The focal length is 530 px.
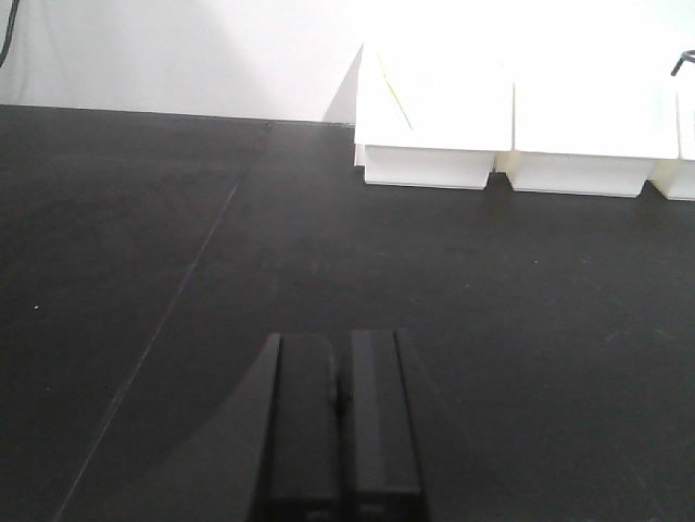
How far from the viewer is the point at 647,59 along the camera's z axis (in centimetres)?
68.9

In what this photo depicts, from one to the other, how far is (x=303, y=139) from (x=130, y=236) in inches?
11.44

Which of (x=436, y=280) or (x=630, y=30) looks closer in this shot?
(x=436, y=280)

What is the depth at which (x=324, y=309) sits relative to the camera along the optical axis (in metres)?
0.384

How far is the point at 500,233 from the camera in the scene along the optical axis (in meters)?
0.491

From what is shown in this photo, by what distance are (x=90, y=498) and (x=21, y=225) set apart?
11.92 inches

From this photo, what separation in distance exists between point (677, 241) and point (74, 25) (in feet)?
2.476

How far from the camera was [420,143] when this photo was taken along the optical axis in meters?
0.527

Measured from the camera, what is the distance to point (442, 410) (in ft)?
0.287

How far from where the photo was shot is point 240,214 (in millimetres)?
505

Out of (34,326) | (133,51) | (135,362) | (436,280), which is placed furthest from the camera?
(133,51)

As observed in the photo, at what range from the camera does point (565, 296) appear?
409 mm

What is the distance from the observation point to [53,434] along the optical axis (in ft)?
0.931

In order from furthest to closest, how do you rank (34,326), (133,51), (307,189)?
1. (133,51)
2. (307,189)
3. (34,326)

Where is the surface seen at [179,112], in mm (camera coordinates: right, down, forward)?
(-226, -178, 770)

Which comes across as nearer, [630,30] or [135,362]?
[135,362]

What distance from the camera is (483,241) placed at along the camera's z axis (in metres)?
0.476

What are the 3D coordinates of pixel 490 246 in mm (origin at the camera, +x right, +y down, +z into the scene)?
(133, 8, 469)

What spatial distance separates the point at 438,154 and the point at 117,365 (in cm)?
35.9

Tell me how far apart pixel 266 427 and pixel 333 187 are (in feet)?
1.602

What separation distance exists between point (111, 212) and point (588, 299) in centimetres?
41.6

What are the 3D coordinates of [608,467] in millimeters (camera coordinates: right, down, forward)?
(140, 119, 281)

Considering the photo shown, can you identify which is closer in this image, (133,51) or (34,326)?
(34,326)
